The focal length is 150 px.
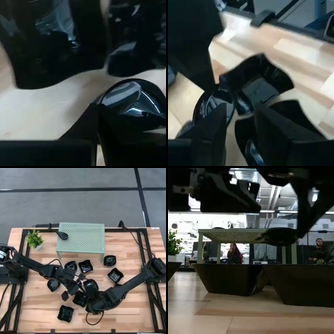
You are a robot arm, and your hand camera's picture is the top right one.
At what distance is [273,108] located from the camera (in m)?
0.197

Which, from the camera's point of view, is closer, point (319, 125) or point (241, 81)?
point (319, 125)

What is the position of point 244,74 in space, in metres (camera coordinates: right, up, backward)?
(-0.011, 0.014, -0.255)

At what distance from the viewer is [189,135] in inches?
2.25

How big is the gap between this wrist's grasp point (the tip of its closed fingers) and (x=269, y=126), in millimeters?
34

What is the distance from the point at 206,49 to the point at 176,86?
19.4 centimetres

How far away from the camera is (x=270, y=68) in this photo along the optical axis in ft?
0.799

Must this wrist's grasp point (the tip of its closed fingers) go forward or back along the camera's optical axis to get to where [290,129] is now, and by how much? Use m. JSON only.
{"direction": "back", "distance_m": 0.040}

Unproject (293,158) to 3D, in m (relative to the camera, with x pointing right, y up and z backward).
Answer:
(0.016, -0.029, -0.059)

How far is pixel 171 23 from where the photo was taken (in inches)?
2.41

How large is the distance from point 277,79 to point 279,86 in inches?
0.48

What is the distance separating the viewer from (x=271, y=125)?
0.077 m

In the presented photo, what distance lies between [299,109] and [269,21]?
240mm

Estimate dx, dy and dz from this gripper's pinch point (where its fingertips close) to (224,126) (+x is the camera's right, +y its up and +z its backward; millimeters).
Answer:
(-8, -5, 25)

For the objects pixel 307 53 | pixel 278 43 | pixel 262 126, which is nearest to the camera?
pixel 262 126

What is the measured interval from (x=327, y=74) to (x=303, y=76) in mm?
33

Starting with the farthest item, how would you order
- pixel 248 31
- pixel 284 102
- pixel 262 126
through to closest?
1. pixel 248 31
2. pixel 284 102
3. pixel 262 126

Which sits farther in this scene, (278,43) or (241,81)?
(278,43)

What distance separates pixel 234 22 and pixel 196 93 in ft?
0.706

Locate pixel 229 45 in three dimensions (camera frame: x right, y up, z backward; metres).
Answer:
(-0.049, 0.085, -0.333)

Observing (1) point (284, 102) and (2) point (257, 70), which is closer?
(1) point (284, 102)

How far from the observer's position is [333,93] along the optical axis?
22.8 cm

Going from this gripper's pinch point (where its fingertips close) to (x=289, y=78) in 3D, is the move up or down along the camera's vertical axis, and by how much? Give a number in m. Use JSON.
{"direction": "up", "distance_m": 0.027}

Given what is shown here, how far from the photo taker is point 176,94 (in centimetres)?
28.0

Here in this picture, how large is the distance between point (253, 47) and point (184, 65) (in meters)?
0.194

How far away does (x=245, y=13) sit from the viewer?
0.396 meters

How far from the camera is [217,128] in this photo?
67 millimetres
